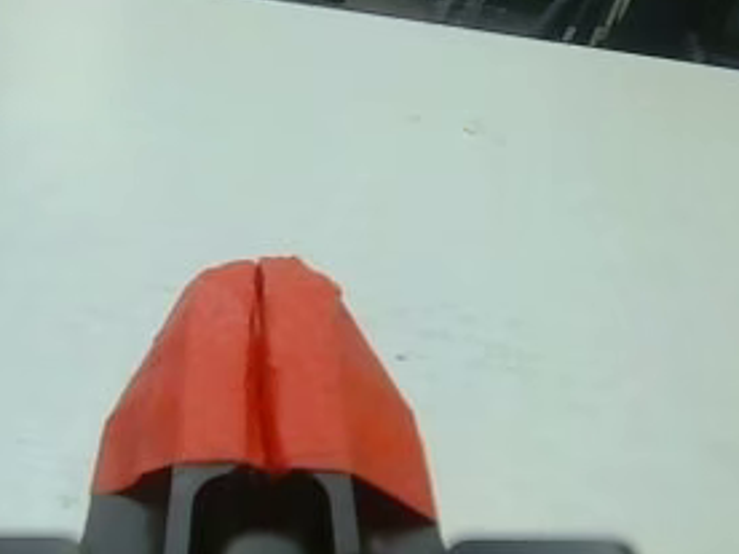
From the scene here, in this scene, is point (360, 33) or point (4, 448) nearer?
point (4, 448)

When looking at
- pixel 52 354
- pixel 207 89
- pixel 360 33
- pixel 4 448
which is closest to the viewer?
pixel 4 448

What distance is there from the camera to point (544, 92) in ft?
1.757

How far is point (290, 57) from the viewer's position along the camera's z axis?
0.521 m

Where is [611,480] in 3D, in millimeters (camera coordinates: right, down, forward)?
(71, 61, 245)

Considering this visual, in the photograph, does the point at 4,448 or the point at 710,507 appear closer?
the point at 4,448

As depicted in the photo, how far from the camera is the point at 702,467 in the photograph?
0.259m

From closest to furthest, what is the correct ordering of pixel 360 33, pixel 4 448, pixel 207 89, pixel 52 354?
pixel 4 448 → pixel 52 354 → pixel 207 89 → pixel 360 33

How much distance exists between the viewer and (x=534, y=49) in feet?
2.030

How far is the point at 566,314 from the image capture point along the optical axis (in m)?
0.319

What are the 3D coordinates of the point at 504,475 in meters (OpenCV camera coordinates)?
(0.039, 0.058, 0.238)

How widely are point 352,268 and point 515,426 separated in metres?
0.095

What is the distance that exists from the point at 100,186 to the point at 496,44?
14.28 inches

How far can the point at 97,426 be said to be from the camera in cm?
22.0

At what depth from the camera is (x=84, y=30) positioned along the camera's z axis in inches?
19.85

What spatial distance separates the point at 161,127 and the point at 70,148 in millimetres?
53

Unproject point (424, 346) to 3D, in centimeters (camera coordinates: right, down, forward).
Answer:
(1.9, 2.5, 28.4)

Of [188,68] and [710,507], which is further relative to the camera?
[188,68]

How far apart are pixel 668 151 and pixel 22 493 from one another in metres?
0.403

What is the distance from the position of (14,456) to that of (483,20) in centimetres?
331.0

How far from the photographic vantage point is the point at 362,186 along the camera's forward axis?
0.383m

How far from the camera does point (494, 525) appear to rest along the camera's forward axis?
0.220 m

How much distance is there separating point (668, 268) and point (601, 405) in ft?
0.368
